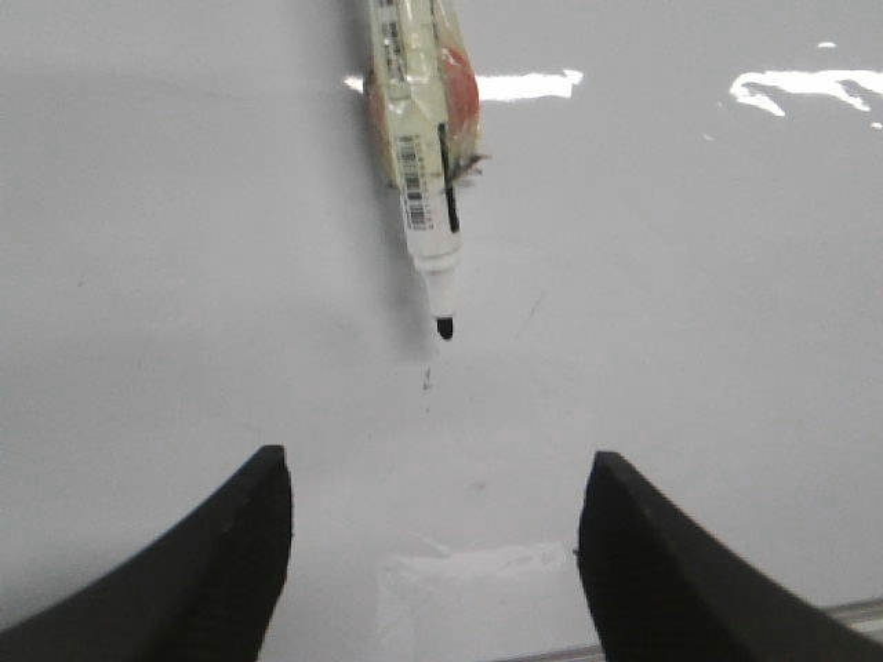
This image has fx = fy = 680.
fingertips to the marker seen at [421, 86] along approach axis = 7.8cm
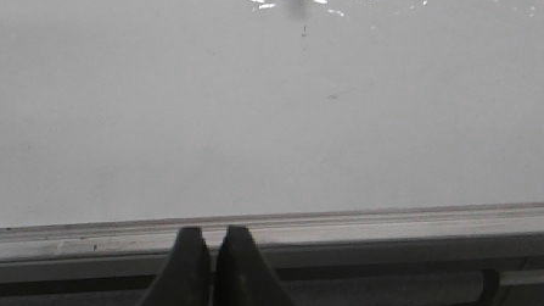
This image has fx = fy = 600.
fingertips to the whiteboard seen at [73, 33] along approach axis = 21.8cm
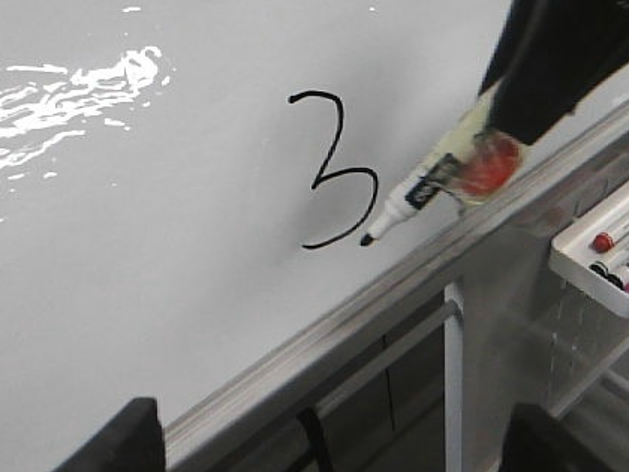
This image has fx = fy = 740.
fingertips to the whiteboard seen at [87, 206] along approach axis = 21.4cm
